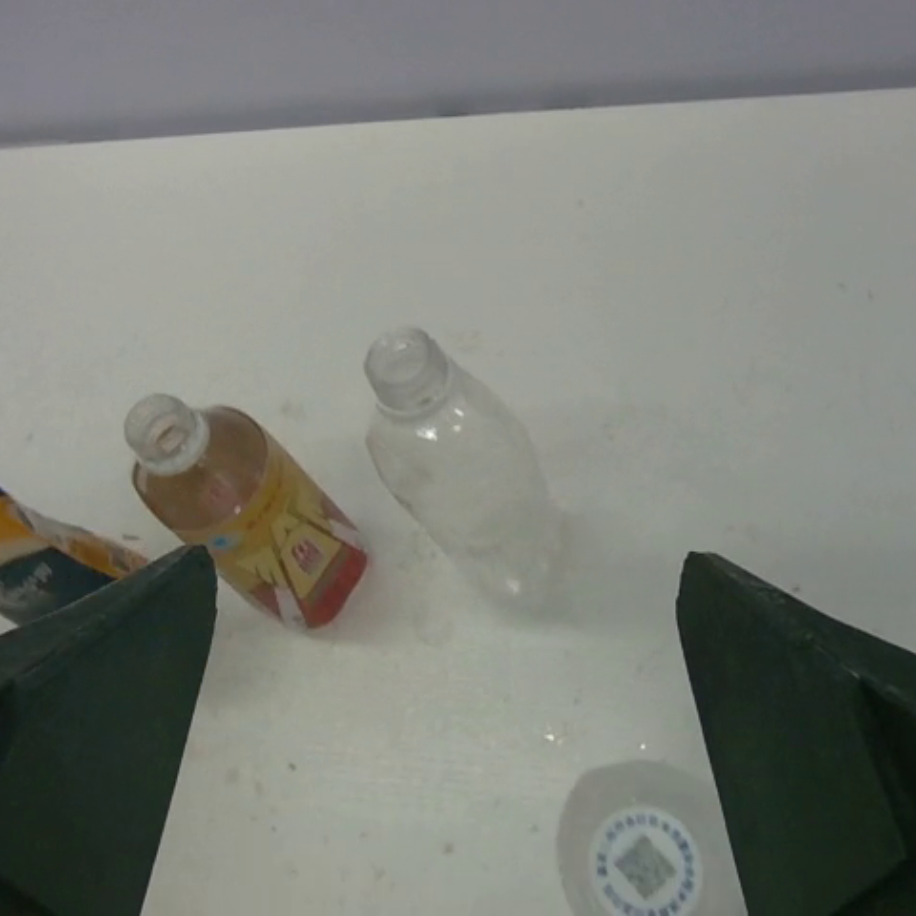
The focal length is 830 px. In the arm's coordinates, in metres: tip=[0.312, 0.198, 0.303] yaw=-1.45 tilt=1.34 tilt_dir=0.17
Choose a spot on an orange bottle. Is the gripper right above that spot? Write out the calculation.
Orange bottle: at (228, 491)
Spot straight below the gripper: (575, 756)
Offset right in the picture ≈ -0.129 m
Offset up in the picture ≈ 0.093 m
Picture right, in the arm's axes = (cos(yaw), sin(yaw)) = (cos(-1.45), sin(-1.45)) = (0.121, -0.993)
Picture up, in the arm's axes = (-sin(yaw), cos(yaw)) = (0.993, 0.121)
Move = offset right × picture right + offset up × picture up = -0.129 × (0.121, -0.993) + 0.093 × (0.993, 0.121) = (0.077, 0.139) m
New position = tip + move = (0.312, 0.198) + (0.077, 0.139) = (0.389, 0.337) m
Distance to move = √(0.077² + 0.139²) = 0.159 m
Lined up (within 0.02 m)? 0.159 ≥ 0.02, so no
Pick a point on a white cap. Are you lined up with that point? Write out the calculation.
White cap: at (166, 428)
Spot straight below the gripper: (575, 756)
Offset right in the picture ≈ -0.142 m
Offset up in the picture ≈ 0.108 m
Picture right, in the arm's axes = (cos(yaw), sin(yaw)) = (cos(-1.45), sin(-1.45)) = (0.121, -0.993)
Picture up, in the arm's axes = (-sin(yaw), cos(yaw)) = (0.993, 0.121)
Move = offset right × picture right + offset up × picture up = -0.142 × (0.121, -0.993) + 0.108 × (0.993, 0.121) = (0.090, 0.154) m
New position = tip + move = (0.312, 0.198) + (0.090, 0.154) = (0.402, 0.352) m
Distance to move = √(0.090² + 0.154²) = 0.178 m
Lined up (within 0.02 m)? 0.178 ≥ 0.02, so no
